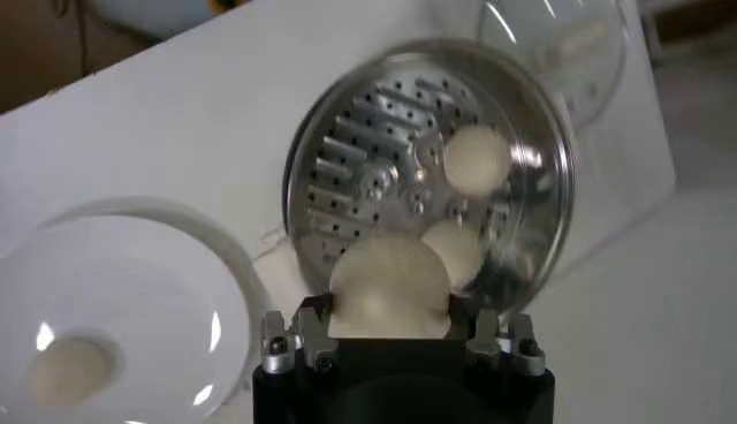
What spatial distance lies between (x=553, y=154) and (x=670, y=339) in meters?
0.314

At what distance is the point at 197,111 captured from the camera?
47.3 cm

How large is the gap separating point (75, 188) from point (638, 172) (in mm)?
883

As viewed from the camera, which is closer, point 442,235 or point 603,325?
point 442,235

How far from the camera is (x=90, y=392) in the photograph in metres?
0.483

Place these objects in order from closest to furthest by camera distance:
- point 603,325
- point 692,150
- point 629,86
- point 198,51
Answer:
1. point 198,51
2. point 603,325
3. point 629,86
4. point 692,150

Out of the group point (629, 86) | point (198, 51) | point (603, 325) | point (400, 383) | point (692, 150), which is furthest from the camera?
point (692, 150)

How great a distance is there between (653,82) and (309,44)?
61.2cm

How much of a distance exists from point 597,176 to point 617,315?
24.6cm

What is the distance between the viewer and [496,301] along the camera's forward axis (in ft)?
1.312

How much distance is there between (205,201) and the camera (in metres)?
0.492

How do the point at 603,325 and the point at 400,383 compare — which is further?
the point at 603,325

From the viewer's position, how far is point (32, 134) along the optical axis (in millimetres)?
429

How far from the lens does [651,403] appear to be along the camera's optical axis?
0.427 metres

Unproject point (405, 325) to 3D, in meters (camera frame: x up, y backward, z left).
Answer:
(-0.060, -0.202, -0.018)

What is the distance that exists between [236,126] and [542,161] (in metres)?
0.373

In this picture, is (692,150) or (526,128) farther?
(692,150)

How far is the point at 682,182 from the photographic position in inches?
29.25

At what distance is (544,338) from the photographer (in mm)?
576

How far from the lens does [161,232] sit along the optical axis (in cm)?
47.3

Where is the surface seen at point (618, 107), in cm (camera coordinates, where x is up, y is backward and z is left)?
(18.5, -65.4, -43.1)

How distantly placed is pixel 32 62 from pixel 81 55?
0.351 ft

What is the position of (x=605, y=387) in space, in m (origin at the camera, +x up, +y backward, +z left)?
(-0.217, -0.466, -0.290)
